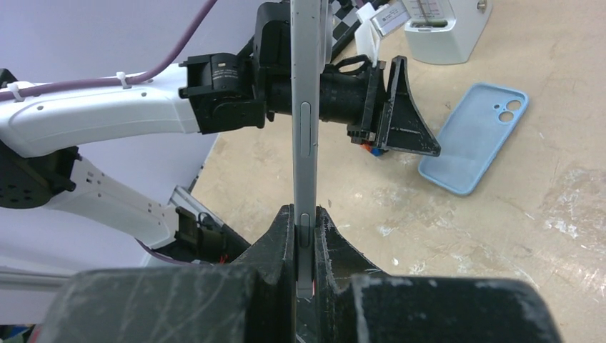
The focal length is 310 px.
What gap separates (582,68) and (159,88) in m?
0.476

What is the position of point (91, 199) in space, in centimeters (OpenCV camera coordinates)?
(-28.5, 3.1, 40.2)

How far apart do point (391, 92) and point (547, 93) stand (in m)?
0.209

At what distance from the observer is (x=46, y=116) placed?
0.950 ft

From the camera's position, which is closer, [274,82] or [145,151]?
[274,82]

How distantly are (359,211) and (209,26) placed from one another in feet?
2.037

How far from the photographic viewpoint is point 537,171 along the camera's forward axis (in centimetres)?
35.6

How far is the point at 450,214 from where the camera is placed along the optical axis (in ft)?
1.314

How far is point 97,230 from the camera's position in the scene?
2.447ft

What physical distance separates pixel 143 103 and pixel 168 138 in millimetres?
536

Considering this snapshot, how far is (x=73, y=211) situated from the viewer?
40.8 cm

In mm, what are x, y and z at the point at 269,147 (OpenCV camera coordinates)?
(-87, -61, 677)

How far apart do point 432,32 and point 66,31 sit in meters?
0.679

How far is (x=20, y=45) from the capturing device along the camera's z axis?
1.866 ft

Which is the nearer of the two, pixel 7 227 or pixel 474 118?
pixel 474 118

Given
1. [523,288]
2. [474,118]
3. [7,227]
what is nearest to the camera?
[523,288]

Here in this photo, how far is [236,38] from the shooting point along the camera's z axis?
32.90 inches

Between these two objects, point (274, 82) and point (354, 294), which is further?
point (274, 82)

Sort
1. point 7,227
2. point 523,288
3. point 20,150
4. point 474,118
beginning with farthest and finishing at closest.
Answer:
1. point 7,227
2. point 474,118
3. point 20,150
4. point 523,288

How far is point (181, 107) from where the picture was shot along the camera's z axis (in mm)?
308

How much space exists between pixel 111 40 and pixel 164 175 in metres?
0.336

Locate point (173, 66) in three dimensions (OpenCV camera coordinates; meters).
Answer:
(-0.142, -0.115, 0.322)

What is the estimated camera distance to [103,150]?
2.322 feet
